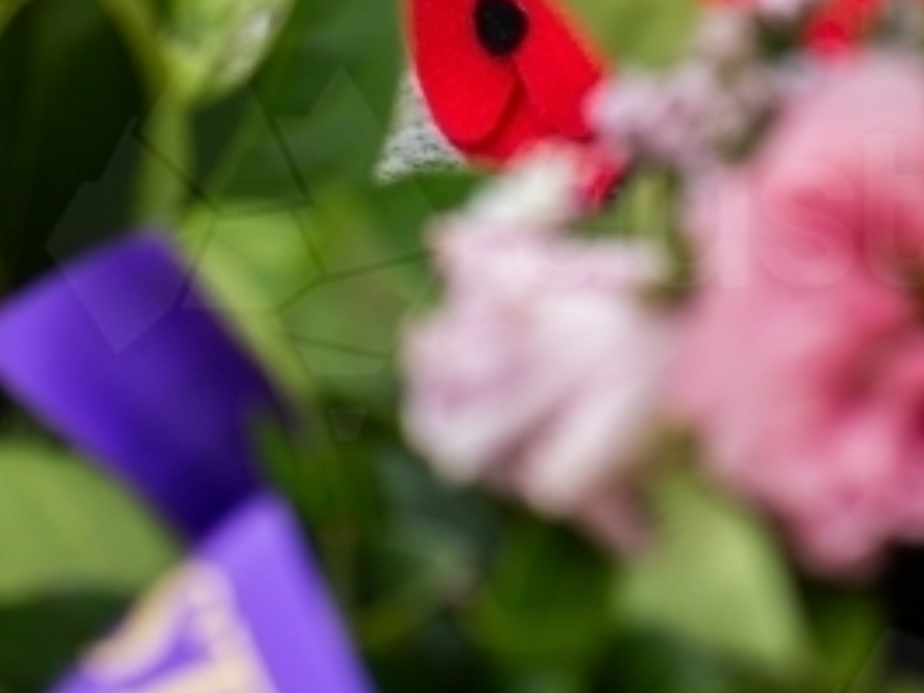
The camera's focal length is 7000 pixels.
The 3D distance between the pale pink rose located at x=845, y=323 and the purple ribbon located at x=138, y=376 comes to 14.2 centimetres.
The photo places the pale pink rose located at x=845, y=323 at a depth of 112.4 centimetres.
